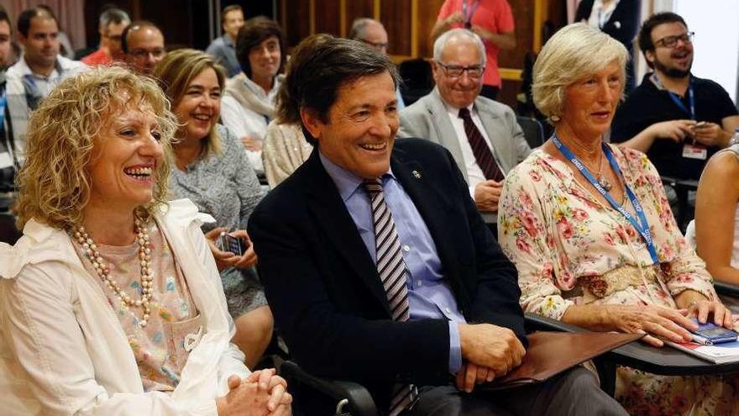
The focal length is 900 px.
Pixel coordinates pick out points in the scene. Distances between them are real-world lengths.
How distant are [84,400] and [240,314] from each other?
4.25 ft

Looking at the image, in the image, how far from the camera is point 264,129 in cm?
479

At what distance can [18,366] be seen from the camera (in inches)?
69.2

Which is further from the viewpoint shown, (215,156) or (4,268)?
(215,156)

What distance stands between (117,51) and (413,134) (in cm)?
371

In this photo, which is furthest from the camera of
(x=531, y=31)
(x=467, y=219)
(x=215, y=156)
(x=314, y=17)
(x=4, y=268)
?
(x=314, y=17)

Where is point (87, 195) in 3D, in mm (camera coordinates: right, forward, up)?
(-575, 1827, 26)

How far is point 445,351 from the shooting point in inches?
75.0

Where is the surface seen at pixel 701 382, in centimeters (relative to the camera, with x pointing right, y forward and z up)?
(88, 236, -46)

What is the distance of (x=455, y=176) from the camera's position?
2.27m

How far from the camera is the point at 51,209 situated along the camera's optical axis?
1.80 meters

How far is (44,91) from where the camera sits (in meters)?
5.33

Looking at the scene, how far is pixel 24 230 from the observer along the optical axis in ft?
5.94

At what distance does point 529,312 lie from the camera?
2.34m

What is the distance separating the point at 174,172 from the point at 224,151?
0.25 metres

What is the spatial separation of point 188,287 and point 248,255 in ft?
3.03

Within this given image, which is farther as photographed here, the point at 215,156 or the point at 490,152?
the point at 490,152

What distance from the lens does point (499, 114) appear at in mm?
4164

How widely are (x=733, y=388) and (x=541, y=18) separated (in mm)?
5430

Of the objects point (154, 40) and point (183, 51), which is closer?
point (183, 51)

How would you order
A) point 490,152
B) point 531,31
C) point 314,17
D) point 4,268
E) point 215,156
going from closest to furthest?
1. point 4,268
2. point 215,156
3. point 490,152
4. point 531,31
5. point 314,17

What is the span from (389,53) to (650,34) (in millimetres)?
5019

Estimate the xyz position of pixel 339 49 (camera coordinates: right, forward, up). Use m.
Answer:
(-0.07, 2.04, 0.36)
